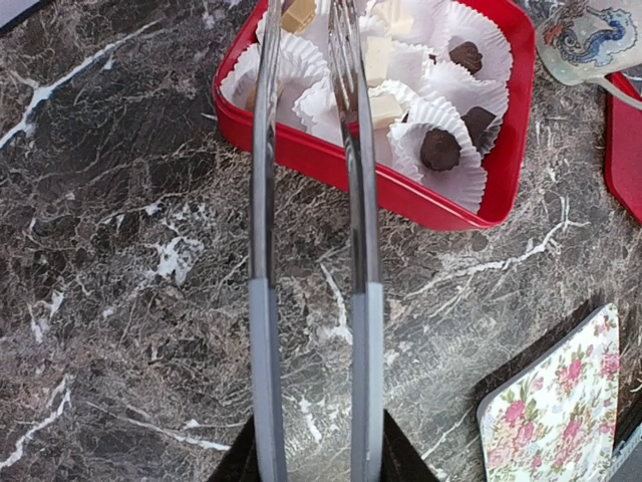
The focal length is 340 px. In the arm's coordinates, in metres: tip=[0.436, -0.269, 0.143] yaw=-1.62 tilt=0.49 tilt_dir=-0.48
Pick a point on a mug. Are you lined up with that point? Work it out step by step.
Mug: at (572, 42)
Where the gripper would land: (276, 332)
Offset right in the image ≈ 0.261 m
Offset up in the image ≈ 0.237 m
Image right, in the arm's axes = (cos(yaw), sin(yaw)) = (cos(-1.62), sin(-1.62)) = (-0.049, -0.999)
Image up, in the arm's axes = (-sin(yaw), cos(yaw)) = (0.999, -0.049)
Move = offset right × image right + offset up × image up = 0.261 × (-0.049, -0.999) + 0.237 × (0.999, -0.049) = (0.224, -0.272) m
New position = tip + move = (0.436, -0.269) + (0.224, -0.272) = (0.660, -0.541) m
Length of the move = √(0.224² + (-0.272)²) = 0.352 m
Lined up (within 0.02 m)? 0.352 ≥ 0.02, so no
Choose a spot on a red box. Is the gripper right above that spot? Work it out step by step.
Red box: at (302, 153)
Where the gripper would land: (276, 332)
Offset right in the image ≈ 0.011 m
Offset up in the image ≈ 0.103 m
Image right, in the arm's axes = (cos(yaw), sin(yaw)) = (cos(-1.62), sin(-1.62)) = (-0.049, -0.999)
Image up, in the arm's axes = (-sin(yaw), cos(yaw)) = (0.999, -0.049)
Move = offset right × image right + offset up × image up = 0.011 × (-0.049, -0.999) + 0.103 × (0.999, -0.049) = (0.102, -0.016) m
New position = tip + move = (0.436, -0.269) + (0.102, -0.016) = (0.538, -0.285) m
Length of the move = √(0.102² + (-0.016)²) = 0.103 m
Lined up (within 0.02 m)? 0.103 ≥ 0.02, so no
